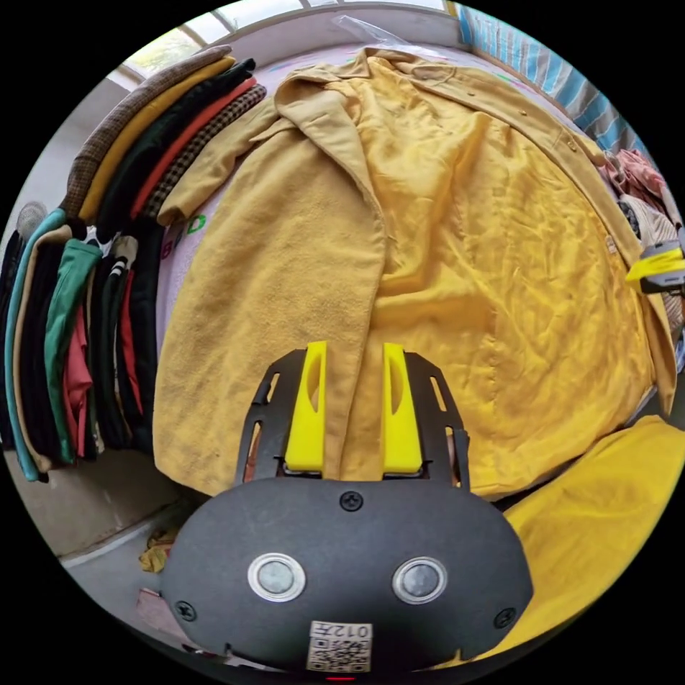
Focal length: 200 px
depth at the spot at [280, 334]: 17.1 cm
depth at the spot at [284, 432]: 7.0 cm
depth at the spot at [521, 359]: 14.4 cm
